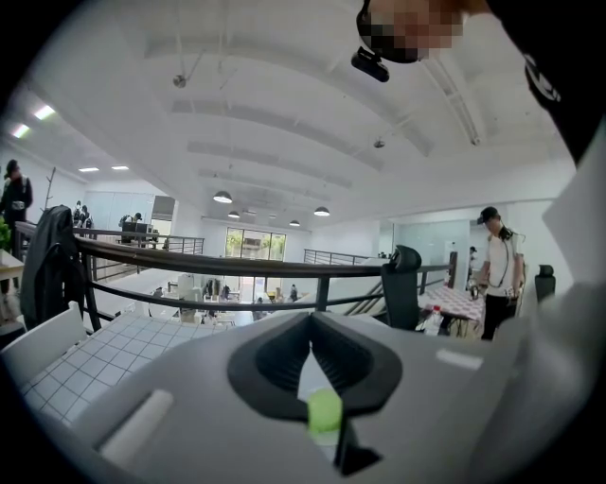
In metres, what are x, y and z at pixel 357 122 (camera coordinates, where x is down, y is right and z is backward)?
(-2.397, 1.034, -2.274)

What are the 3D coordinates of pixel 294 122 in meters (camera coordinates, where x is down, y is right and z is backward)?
(-2.518, -0.226, -2.485)

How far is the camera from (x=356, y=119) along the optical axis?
220.9 cm

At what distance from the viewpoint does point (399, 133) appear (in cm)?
216.0

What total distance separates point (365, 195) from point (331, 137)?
218.1 centimetres

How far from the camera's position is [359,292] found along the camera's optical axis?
8.736 feet

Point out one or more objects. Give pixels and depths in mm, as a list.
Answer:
- black railing (237, 265): 582 mm

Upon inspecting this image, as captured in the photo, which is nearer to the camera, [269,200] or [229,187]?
[229,187]

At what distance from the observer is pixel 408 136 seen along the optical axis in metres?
2.09

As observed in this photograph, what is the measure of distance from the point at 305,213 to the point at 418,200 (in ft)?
14.50

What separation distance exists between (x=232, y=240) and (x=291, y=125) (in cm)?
471.6

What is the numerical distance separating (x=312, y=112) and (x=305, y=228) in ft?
14.75

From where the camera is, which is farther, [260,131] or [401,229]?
[401,229]

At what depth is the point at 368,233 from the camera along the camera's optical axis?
14.906 feet

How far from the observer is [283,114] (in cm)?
229.6

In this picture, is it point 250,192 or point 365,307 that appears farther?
point 250,192

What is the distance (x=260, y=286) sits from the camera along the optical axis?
18.746 feet

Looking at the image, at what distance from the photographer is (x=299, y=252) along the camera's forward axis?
19.973 ft
